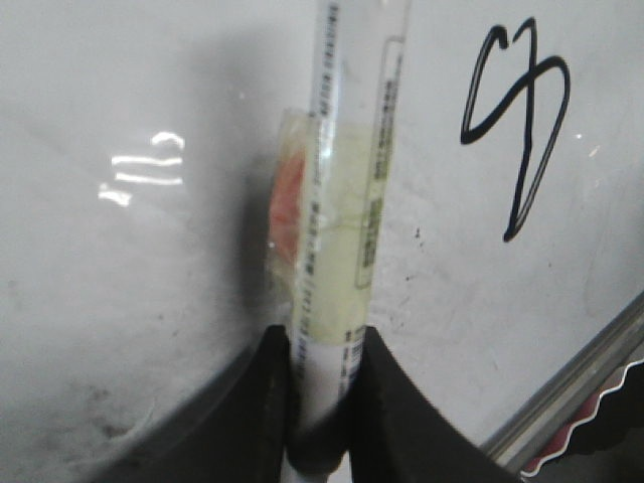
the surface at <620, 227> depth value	225mm
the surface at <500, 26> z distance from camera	160mm
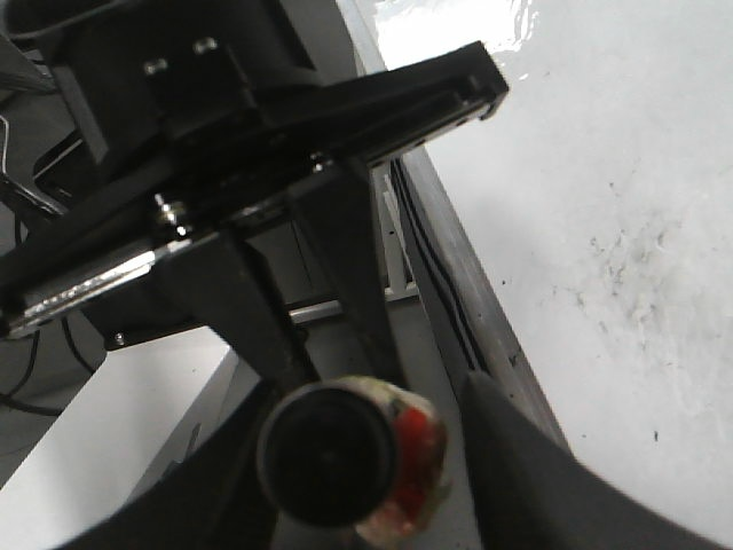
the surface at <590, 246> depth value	263mm
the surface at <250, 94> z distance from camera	130mm
